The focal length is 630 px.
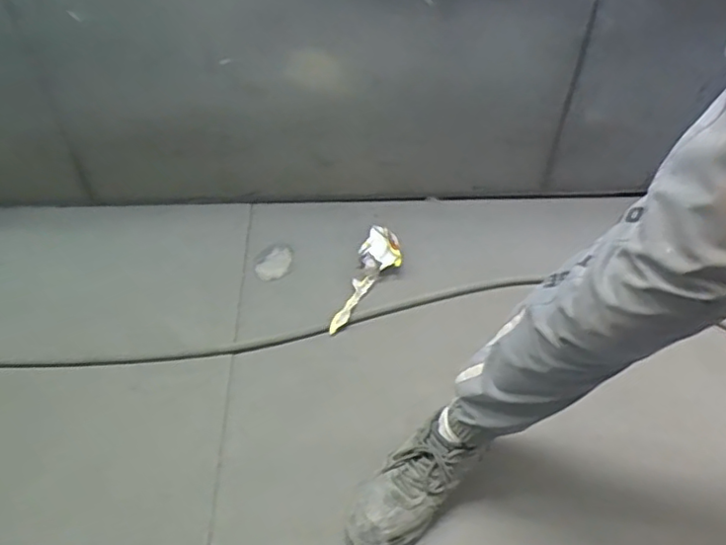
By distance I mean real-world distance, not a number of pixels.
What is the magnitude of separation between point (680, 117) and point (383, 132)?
54.2 centimetres

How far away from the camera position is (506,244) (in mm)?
1204

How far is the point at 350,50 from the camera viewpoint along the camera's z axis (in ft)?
3.585

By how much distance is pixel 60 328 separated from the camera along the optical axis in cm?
107.2

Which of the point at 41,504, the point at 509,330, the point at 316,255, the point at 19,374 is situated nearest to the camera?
the point at 509,330

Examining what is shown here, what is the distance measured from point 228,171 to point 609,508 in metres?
0.859

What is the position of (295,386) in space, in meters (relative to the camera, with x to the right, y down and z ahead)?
(-0.107, 0.182, 1.005)

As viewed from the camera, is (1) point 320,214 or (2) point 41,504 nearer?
(2) point 41,504

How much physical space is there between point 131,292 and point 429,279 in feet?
1.789

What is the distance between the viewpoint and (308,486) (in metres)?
0.932

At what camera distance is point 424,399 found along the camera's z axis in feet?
3.397

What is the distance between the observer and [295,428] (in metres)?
0.975

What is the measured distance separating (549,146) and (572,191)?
122 mm

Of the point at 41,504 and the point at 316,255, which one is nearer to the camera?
the point at 41,504

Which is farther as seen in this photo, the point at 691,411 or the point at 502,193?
the point at 502,193

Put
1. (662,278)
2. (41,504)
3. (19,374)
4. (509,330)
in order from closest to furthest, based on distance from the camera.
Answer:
1. (662,278)
2. (509,330)
3. (41,504)
4. (19,374)

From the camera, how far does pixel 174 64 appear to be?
3.309ft

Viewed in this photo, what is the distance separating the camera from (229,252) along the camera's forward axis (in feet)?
3.994

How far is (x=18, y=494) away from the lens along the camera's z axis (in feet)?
2.843

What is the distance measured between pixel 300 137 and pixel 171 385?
0.505 meters

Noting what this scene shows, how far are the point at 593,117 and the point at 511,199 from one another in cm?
22.3

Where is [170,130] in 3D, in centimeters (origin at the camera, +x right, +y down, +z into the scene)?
(-33.8, -24.9, 110.8)

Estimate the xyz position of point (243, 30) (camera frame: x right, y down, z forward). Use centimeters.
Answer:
(-18.5, -37.5, 97.9)
